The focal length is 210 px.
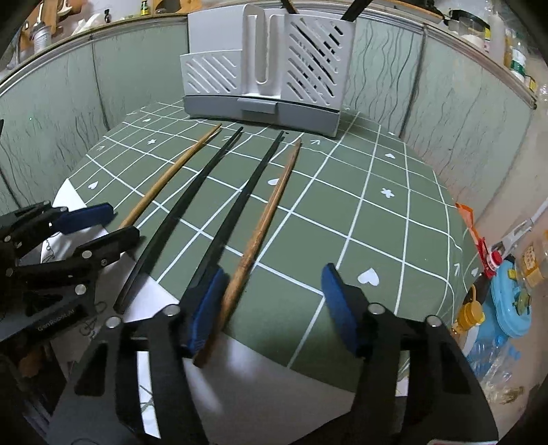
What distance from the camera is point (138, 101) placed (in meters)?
0.616

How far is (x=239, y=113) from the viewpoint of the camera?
0.266 metres

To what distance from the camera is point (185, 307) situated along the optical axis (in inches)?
3.14

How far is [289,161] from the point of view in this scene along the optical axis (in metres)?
0.208

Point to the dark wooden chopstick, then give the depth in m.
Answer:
[270, 205], 0.166 m

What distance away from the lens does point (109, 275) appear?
11.5cm

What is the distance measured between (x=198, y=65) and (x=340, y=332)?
0.340 metres

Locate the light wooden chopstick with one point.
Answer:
(167, 174)

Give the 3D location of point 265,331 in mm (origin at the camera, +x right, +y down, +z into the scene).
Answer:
(-3, 61, 103)

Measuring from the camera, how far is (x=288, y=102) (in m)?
0.243

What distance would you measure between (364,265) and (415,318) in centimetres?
5.5

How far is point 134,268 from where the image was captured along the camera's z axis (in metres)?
0.121

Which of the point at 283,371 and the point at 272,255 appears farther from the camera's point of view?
the point at 272,255

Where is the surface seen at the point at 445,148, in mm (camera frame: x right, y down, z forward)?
(537, -218, 457)

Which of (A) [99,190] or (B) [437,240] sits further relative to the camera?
(A) [99,190]

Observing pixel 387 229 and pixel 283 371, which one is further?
pixel 387 229

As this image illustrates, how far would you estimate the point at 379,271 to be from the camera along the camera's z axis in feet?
0.424

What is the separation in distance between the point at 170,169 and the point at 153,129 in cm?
14.9

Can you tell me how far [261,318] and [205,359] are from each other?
40 millimetres

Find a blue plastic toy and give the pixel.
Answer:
[510,308]
